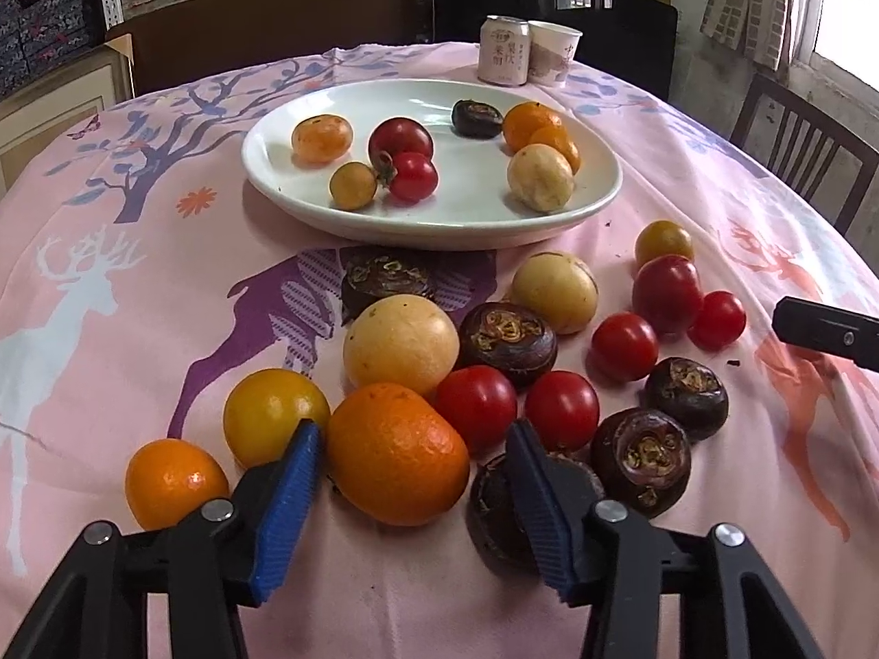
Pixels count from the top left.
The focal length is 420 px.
**Question:** After a 90-degree clockwise rotation of the image, is the paper cup positioned below or above the orange at (398, 460)?
1. above
2. below
**Answer:** 2.

**Question:** Turn the image a quarter turn counterclockwise. Which of the paper cup or the orange at (398, 460) would then be further right?
1. the orange
2. the paper cup
**Answer:** 1.

**Question:** Suppose a lens blur is added that grows stronger with distance from the camera. Which of the paper cup or the orange at (398, 460) would be more blurred?
1. the paper cup
2. the orange
**Answer:** 1.

**Question:** Cropping away the lower part of the picture bit by bit, which of the orange at (398, 460) or the paper cup is the last to remain?
1. the paper cup
2. the orange
**Answer:** 1.

**Question:** Looking at a see-through print of this image from behind, is the paper cup to the left or right of the orange at (398, 460)?
1. right
2. left
**Answer:** 2.

